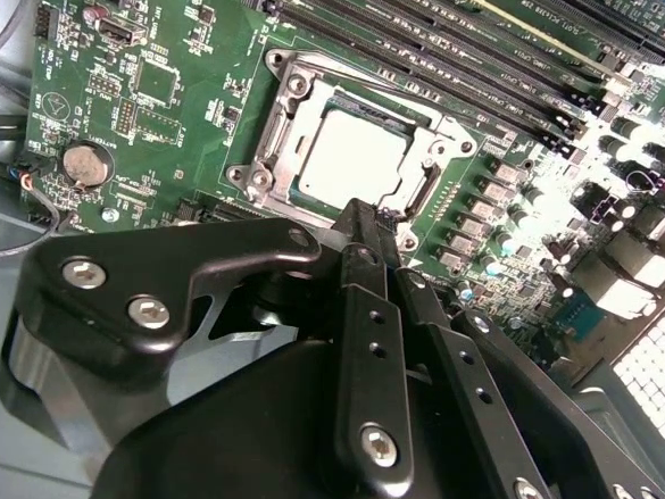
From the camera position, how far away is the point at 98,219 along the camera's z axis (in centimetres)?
22.9

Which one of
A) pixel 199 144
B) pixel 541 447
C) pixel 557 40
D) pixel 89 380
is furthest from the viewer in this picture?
pixel 199 144

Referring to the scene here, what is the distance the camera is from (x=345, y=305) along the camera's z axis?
95 mm

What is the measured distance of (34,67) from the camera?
193 millimetres

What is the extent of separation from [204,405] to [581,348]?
242 millimetres

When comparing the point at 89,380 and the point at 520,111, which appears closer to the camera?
the point at 89,380

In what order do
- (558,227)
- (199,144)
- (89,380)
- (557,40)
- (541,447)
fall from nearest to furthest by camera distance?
(89,380)
(541,447)
(557,40)
(199,144)
(558,227)

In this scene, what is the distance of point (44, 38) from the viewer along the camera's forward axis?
0.606 feet

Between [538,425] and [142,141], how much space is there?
7.70 inches

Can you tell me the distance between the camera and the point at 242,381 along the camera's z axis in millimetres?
75

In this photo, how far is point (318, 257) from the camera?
0.365ft

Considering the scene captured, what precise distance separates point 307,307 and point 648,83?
189 millimetres

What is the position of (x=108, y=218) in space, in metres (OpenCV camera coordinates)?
(-0.113, -0.015, 0.226)

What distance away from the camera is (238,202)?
0.224 metres

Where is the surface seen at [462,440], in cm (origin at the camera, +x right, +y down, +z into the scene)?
(2.2, 3.2, 7.5)

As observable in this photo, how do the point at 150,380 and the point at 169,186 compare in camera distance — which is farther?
the point at 169,186

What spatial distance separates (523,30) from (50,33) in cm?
19.4

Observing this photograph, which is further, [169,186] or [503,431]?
[169,186]

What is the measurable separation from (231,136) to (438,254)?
0.119 meters

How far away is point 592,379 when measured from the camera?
23.5 centimetres

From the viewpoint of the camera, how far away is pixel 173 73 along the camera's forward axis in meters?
0.194

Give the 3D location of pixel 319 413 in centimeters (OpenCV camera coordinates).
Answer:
(-0.2, 2.7, 7.4)
